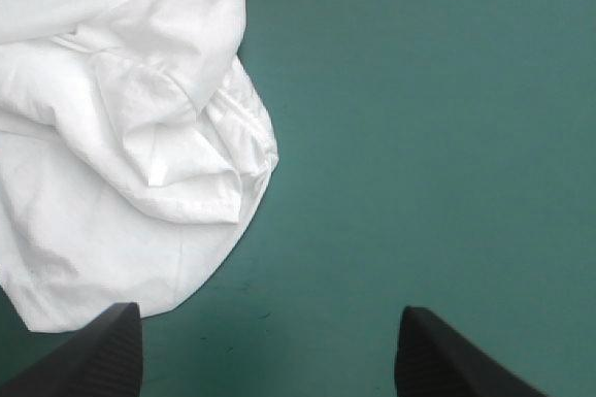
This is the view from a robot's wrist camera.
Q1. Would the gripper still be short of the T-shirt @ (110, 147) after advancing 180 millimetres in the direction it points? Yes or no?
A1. yes

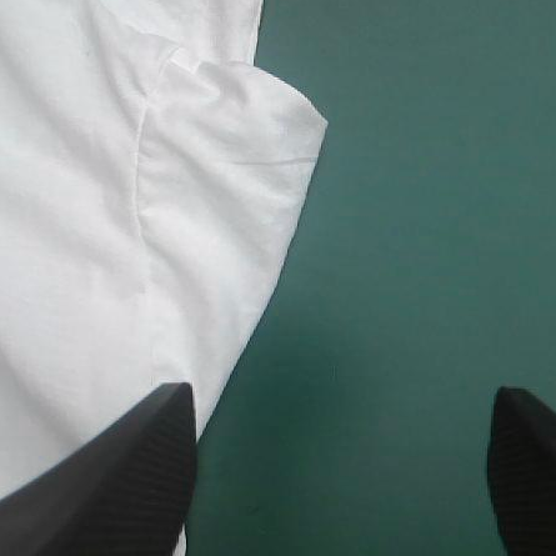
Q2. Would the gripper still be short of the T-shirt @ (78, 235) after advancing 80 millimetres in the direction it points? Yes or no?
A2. yes

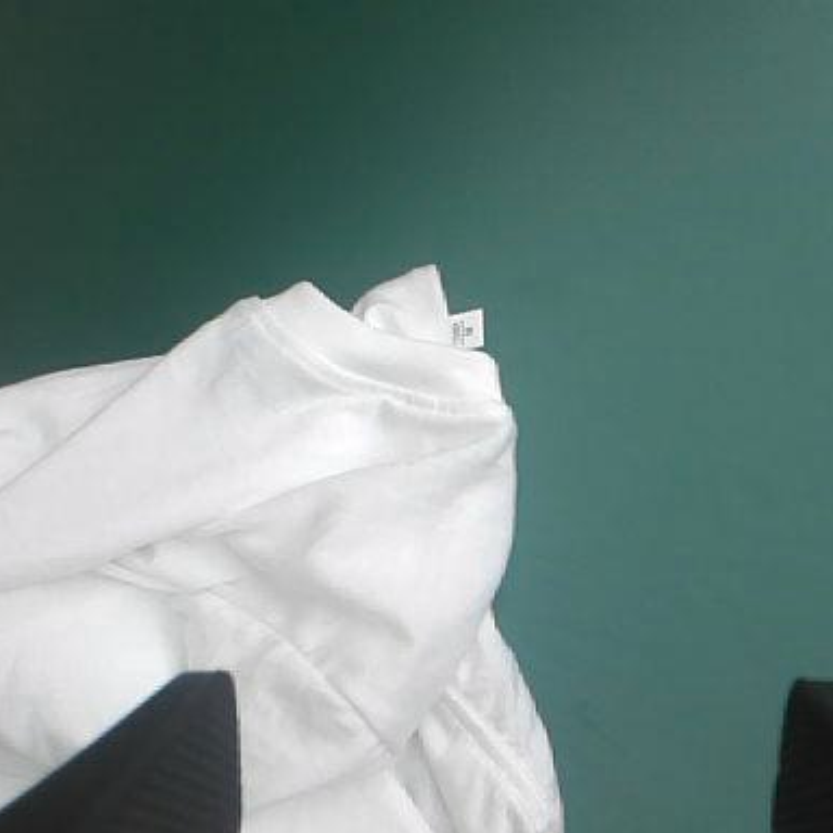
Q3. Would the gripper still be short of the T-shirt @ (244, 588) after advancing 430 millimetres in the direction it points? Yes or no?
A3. no

